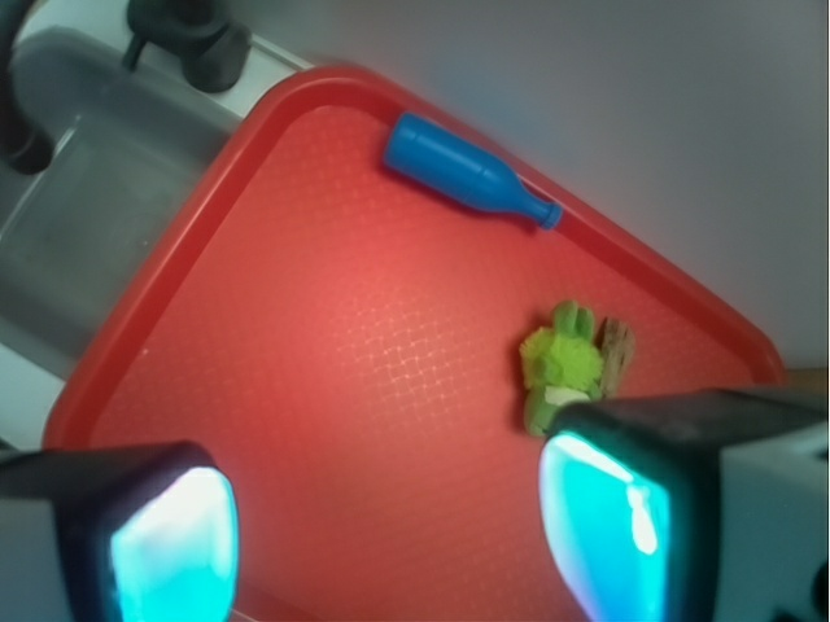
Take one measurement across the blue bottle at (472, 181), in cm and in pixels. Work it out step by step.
Actual span ≈ 3.1 cm
Edge pixels: (462, 202), (487, 154)
Apparent span = sqrt((487 - 462)^2 + (202 - 154)^2) = 54 px
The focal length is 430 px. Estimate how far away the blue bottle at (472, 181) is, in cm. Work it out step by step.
Depth = focal length * actual span / apparent span = 430 * 3.1 / 54 = 24.7 cm
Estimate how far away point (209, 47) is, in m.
0.221
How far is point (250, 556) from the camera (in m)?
0.222
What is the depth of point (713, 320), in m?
0.280
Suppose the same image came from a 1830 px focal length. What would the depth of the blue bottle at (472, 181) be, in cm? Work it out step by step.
Depth = focal length * actual span / apparent span = 1830 * 3.1 / 54 = 105.1 cm
